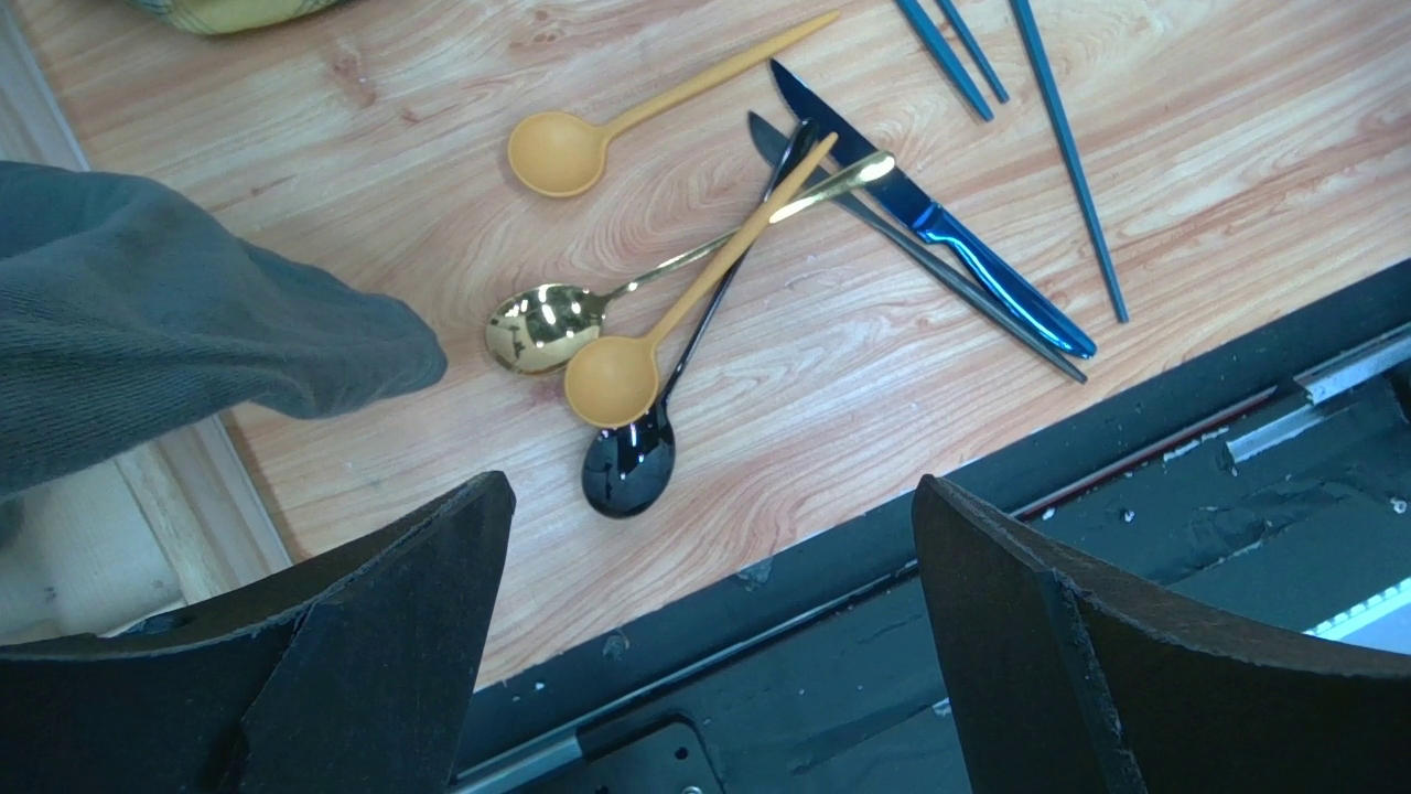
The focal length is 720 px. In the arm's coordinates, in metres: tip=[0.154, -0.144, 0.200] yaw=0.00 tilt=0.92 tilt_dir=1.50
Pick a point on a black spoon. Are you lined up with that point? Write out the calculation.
Black spoon: pixel (629, 461)
Where the gripper would land if lowered straight down: (674, 459)
Gap right in the picture ≈ -0.020 m
Gap up in the picture ≈ -0.001 m
Picture right, in the arm's axes = (cos(yaw), sin(yaw)) = (cos(0.00), sin(0.00)) = (1.000, 0.000)
Picture up, in the arm's axes = (-sin(yaw), cos(yaw)) = (0.000, 1.000)
Move = gap right * picture right + gap up * picture up = -0.020 * (1.000, 0.000) + (-0.001) * (0.000, 1.000) = (-0.020, -0.001) m
Target = tip + move = (0.154, -0.144) + (-0.020, -0.001) = (0.134, -0.145) m
Distance to move = sqrt((-0.020)^2 + (-0.001)^2) = 0.02002 m
Lined up (within 0.02 m)? 0.02002 >= 0.02, so no
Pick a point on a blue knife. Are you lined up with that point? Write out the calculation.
Blue knife: pixel (904, 200)
Where the gripper would land if lowered straight down: (674, 459)
Gap right in the picture ≈ 0.111 m
Gap up in the picture ≈ 0.128 m
Picture right, in the arm's axes = (cos(yaw), sin(yaw)) = (cos(0.00), sin(0.00)) = (1.000, 0.000)
Picture up, in the arm's axes = (-sin(yaw), cos(yaw)) = (0.000, 1.000)
Move = gap right * picture right + gap up * picture up = 0.111 * (1.000, 0.000) + 0.128 * (0.000, 1.000) = (0.111, 0.128) m
Target = tip + move = (0.154, -0.144) + (0.111, 0.128) = (0.265, -0.016) m
Distance to move = sqrt(0.111^2 + 0.128^2) = 0.169 m
Lined up (within 0.02 m)? 0.169 >= 0.02, so no
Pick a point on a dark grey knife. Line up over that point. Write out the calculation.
Dark grey knife: pixel (766, 136)
Where the gripper would land if lowered straight down: (674, 459)
Gap right in the picture ≈ 0.042 m
Gap up in the picture ≈ 0.157 m
Picture right, in the arm's axes = (cos(yaw), sin(yaw)) = (cos(0.00), sin(0.00)) = (1.000, 0.000)
Picture up, in the arm's axes = (-sin(yaw), cos(yaw)) = (0.000, 1.000)
Move = gap right * picture right + gap up * picture up = 0.042 * (1.000, 0.000) + 0.157 * (0.000, 1.000) = (0.042, 0.157) m
Target = tip + move = (0.154, -0.144) + (0.042, 0.157) = (0.196, 0.013) m
Distance to move = sqrt(0.042^2 + 0.157^2) = 0.163 m
Lined up before the move (within 0.02 m)? 0.163 >= 0.02, so no
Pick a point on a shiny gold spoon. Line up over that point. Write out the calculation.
Shiny gold spoon: pixel (546, 321)
Where the gripper would land if lowered straight down: (674, 459)
Gap right in the picture ≈ -0.057 m
Gap up in the picture ≈ 0.060 m
Picture right, in the arm's axes = (cos(yaw), sin(yaw)) = (cos(0.00), sin(0.00)) = (1.000, 0.000)
Picture up, in the arm's axes = (-sin(yaw), cos(yaw)) = (0.000, 1.000)
Move = gap right * picture right + gap up * picture up = -0.057 * (1.000, 0.000) + 0.060 * (0.000, 1.000) = (-0.057, 0.060) m
Target = tip + move = (0.154, -0.144) + (-0.057, 0.060) = (0.097, -0.084) m
Distance to move = sqrt((-0.057)^2 + 0.060^2) = 0.083 m
Lined up before the move (within 0.02 m)? 0.083 >= 0.02, so no
